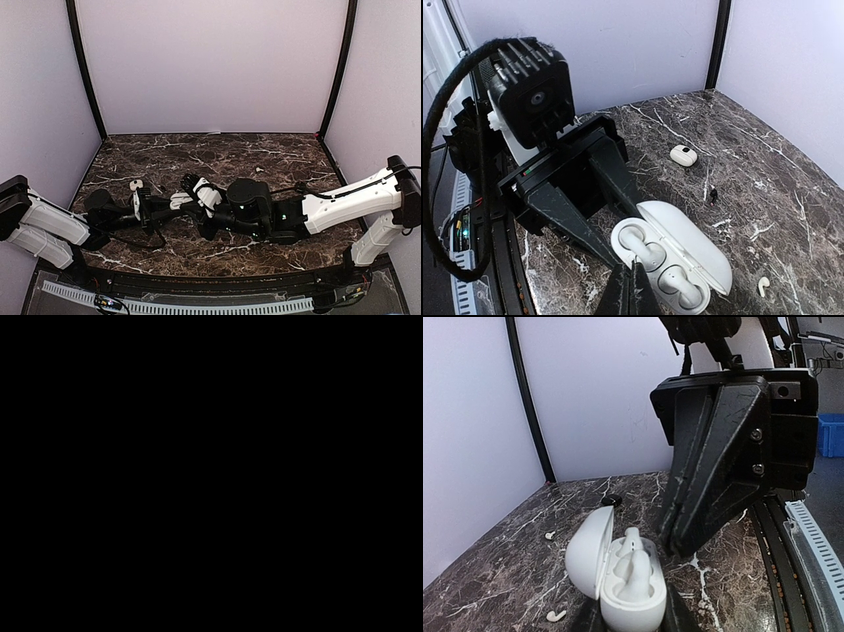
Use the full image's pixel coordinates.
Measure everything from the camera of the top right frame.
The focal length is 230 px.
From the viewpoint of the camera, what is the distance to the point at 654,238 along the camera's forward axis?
0.109 meters

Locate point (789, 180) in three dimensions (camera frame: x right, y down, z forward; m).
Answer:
(0.369, 0.052, 0.419)

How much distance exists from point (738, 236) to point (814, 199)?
24.2 centimetres

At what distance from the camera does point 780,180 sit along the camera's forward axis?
420mm

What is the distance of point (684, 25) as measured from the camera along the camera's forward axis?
0.605m

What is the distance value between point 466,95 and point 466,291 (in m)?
0.274

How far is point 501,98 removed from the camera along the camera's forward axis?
7.7 cm

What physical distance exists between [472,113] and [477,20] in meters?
0.340

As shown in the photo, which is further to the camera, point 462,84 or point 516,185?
point 462,84

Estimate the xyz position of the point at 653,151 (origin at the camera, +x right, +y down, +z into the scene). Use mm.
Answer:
(55, -14, 479)

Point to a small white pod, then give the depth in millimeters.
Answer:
(684, 155), 438 millimeters

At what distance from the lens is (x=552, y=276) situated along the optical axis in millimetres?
275

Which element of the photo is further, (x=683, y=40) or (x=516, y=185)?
(x=683, y=40)

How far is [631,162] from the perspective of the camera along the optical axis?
453 millimetres

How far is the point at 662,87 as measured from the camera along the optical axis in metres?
0.716

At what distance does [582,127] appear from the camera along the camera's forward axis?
162 millimetres

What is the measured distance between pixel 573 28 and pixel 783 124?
0.645 m

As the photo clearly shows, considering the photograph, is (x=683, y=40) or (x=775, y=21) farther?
(x=683, y=40)
